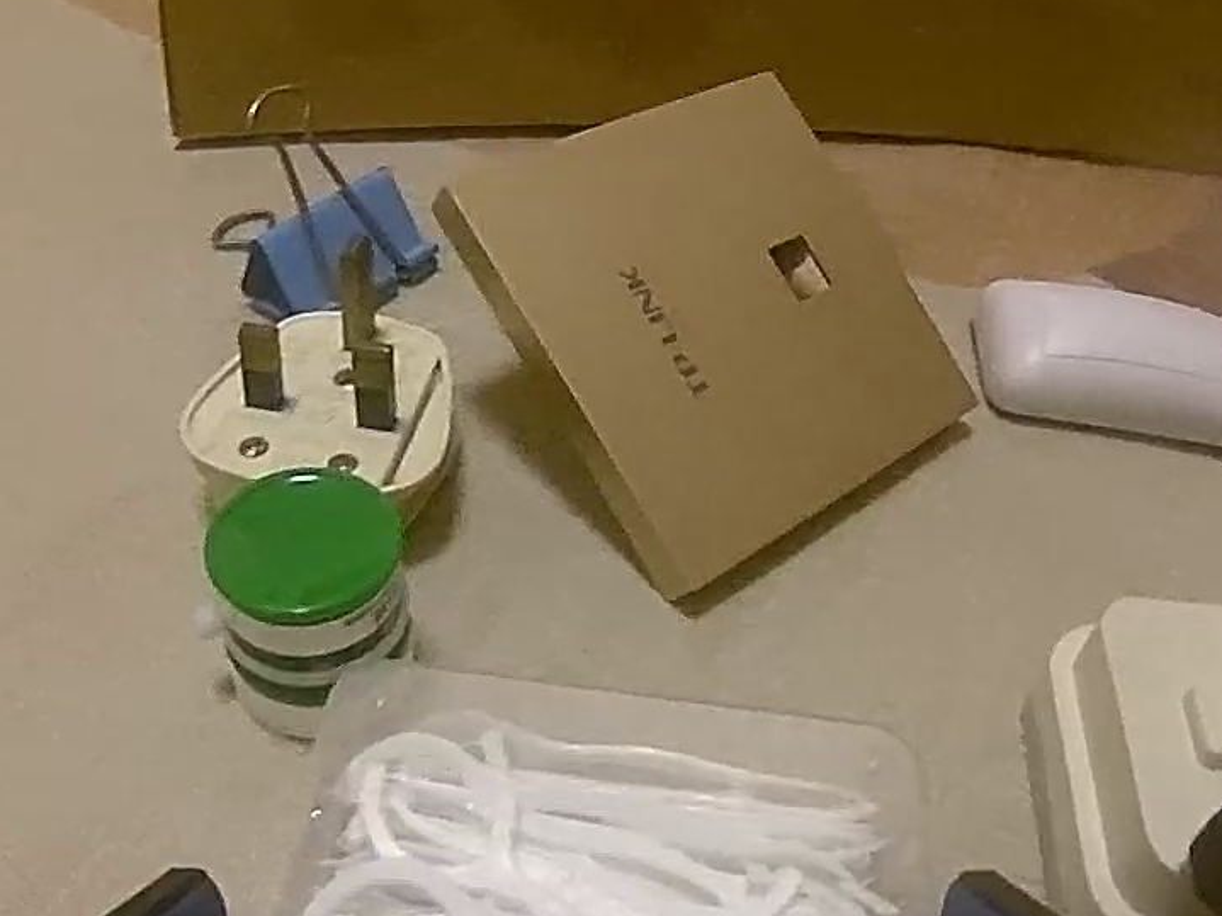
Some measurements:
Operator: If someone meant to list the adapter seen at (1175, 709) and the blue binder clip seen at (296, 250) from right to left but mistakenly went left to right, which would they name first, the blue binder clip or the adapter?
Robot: the blue binder clip
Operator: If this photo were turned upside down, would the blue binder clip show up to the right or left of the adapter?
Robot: right
